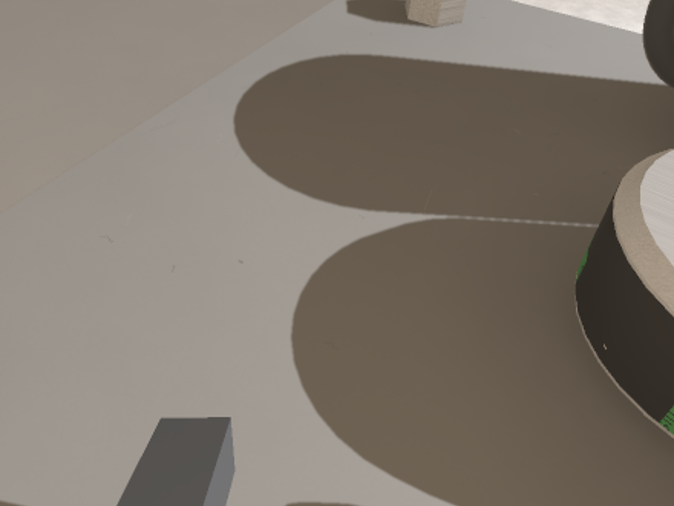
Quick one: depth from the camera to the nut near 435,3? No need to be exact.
about 27 centimeters

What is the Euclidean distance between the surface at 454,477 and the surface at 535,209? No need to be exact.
about 9 centimeters

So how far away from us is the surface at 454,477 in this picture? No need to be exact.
about 12 centimeters

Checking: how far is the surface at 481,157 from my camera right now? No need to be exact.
about 20 centimeters

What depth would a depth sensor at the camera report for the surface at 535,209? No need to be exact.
about 18 centimeters

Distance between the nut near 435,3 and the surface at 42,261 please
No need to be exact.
about 20 centimeters

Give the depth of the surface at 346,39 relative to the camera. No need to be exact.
about 26 centimeters

